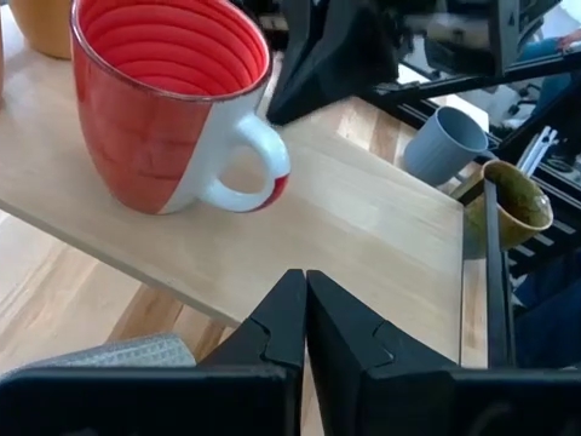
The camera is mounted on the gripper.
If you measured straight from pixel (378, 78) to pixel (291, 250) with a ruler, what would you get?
It's about 0.125 metres.
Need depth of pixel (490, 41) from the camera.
0.219 metres or so.
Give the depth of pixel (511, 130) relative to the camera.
0.655 metres from the camera.
